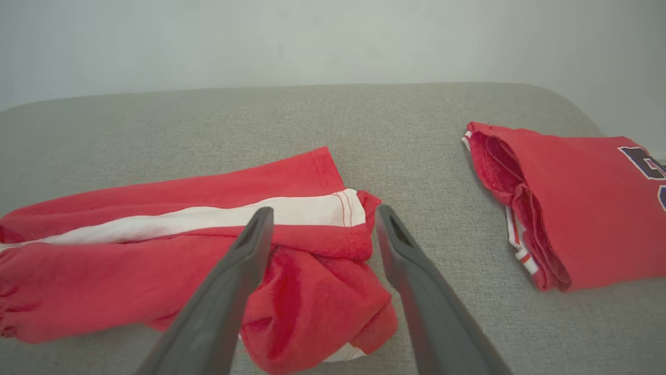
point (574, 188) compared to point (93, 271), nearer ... point (93, 271)
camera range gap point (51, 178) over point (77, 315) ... 137 millimetres
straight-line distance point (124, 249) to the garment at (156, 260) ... 24 millimetres
